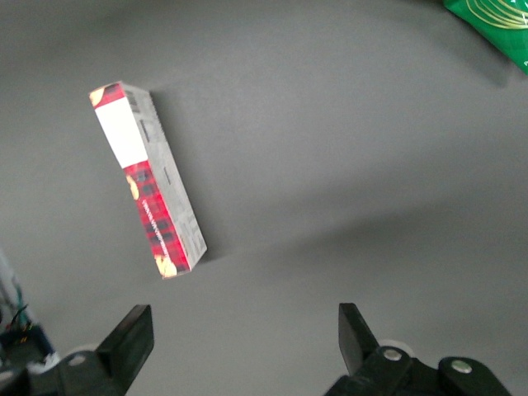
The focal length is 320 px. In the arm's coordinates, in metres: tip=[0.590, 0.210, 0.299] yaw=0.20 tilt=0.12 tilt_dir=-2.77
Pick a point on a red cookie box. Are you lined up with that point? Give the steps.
Red cookie box: at (147, 179)
Spot straight below the gripper: (280, 201)
Error right in the picture ≈ -0.150 m
Error up in the picture ≈ 0.040 m
Picture right, in the arm's axes = (cos(yaw), sin(yaw)) = (cos(0.20), sin(0.20)) = (0.980, 0.199)
Picture up, in the arm's axes = (-sin(yaw), cos(yaw)) = (-0.199, 0.980)
Move = error right * picture right + error up * picture up = -0.150 * (0.980, 0.199) + 0.040 * (-0.199, 0.980) = (-0.155, 0.009) m
New position = tip + move = (0.590, 0.210) + (-0.155, 0.009) = (0.435, 0.219) m
Length of the move = sqrt((-0.155)^2 + 0.009^2) = 0.155 m
Lined up (within 0.02 m)? 0.155 >= 0.02, so no
